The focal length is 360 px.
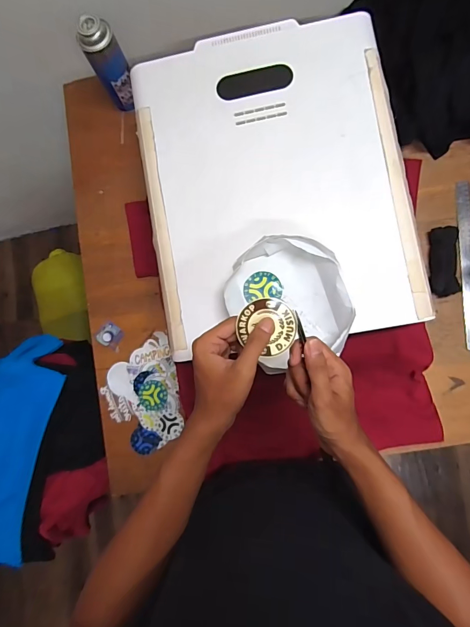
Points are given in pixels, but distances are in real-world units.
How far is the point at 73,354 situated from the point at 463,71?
3.362 feet

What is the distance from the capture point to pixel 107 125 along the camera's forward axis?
780 millimetres

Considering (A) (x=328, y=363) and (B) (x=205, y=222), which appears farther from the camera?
(B) (x=205, y=222)

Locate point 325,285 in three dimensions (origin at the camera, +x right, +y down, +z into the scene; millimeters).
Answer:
(132, -41, 519)

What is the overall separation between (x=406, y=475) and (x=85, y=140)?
1.510 metres

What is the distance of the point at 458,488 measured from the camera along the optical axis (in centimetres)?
135.6

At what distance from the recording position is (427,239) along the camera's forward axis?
0.685 metres

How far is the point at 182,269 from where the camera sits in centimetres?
56.6

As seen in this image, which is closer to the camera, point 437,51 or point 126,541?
point 126,541

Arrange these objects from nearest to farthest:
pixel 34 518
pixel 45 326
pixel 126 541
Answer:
pixel 126 541, pixel 34 518, pixel 45 326

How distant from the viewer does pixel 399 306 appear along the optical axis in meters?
0.531

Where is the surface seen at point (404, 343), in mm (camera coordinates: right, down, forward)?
(281, 50, 596)

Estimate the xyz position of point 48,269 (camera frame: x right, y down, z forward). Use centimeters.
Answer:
(-74.3, -17.6, 142.7)

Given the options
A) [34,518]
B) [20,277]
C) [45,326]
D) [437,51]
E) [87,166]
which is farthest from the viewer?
[20,277]

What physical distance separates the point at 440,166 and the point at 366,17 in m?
0.298

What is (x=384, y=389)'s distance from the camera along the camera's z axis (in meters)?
0.663

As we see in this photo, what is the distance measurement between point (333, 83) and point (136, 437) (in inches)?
27.82

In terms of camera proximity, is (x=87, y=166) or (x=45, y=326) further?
(x=45, y=326)

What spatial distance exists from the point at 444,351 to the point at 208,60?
657 mm

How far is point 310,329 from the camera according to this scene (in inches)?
21.13

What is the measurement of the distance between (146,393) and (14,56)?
152.6 centimetres

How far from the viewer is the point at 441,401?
667mm

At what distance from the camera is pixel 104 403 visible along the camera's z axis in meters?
0.717
